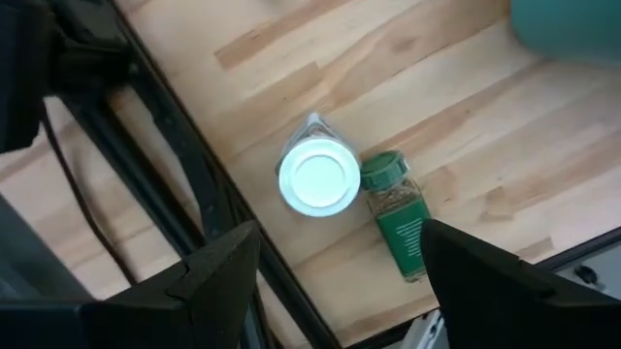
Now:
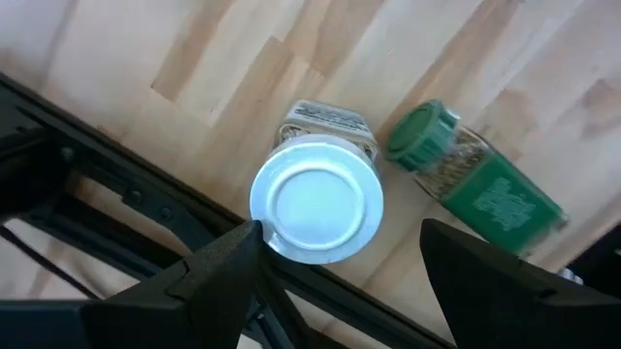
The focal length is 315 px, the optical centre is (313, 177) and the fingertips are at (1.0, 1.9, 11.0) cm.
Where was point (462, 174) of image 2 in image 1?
[396, 205]
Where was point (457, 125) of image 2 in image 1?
[406, 173]
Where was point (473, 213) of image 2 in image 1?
[393, 235]
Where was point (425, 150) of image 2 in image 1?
[380, 179]
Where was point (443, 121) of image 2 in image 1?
[399, 166]
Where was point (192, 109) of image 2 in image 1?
[235, 82]
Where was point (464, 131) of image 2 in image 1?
[409, 179]
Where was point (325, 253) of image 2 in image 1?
[310, 208]
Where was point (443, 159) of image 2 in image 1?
[389, 191]
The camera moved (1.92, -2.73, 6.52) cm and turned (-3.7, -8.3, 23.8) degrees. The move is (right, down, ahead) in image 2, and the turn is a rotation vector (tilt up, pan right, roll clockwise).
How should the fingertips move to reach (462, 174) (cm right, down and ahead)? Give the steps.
Match in image 1: (396, 205)
Lens distortion: small
Corrected for the turn = (396, 205) rotated by (3.7, 8.3, -23.8) degrees = (446, 139)
Parallax in y = 139 − 174 = -35 px
Pixels from centre = 139 − 177 = -38 px
Depth = (focal length × move down − pixels from centre × move ahead) ÷ parallax = (315 × (-2.73) − (-38) × 6.52) ÷ (-35) = (-859.95 − (-247.76)) ÷ (-35) = -612.19 ÷ (-35) = 17.5 cm
Right of the camera = (x − centre x) × depth ÷ focal length = (462 − 313) × 17.5 ÷ 315 = 8.3 cm
Down from the camera = (y − centre y) × depth ÷ focal length = (174 − 177) × 17.5 ÷ 315 = -0.2 cm
Offset = (right, down, depth) − fingertips = (8.3, -0.2, 17.5) − (1.0, 1.9, 11.0) = (7.3, -2.1, 6.5) cm
Is that point where the fingertips would close? no
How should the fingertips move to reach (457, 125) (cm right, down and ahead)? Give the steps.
Match in image 1: (406, 173)
Lens distortion: small
Corrected for the turn = (406, 173) rotated by (3.7, 8.3, -23.8) degrees = (443, 103)
Parallax in y = 103 − 125 = -22 px
Pixels from centre = 103 − 177 = -74 px
Depth = (focal length × move down − pixels from centre × move ahead) ÷ parallax = (315 × (-2.73) − (-74) × 6.52) ÷ (-22) = (-859.95 − (-482.48)) ÷ (-22) = -377.47 ÷ (-22) = 17.2 cm
Right of the camera = (x − centre x) × depth ÷ focal length = (457 − 313) × 17.2 ÷ 315 = 7.9 cm
Down from the camera = (y − centre y) × depth ÷ focal length = (125 − 177) × 17.2 ÷ 315 = -2.8 cm
Offset = (right, down, depth) − fingertips = (7.9, -2.8, 17.2) − (1.0, 1.9, 11.0) = (6.9, -4.7, 6.2) cm
Is that point where the fingertips would close? no
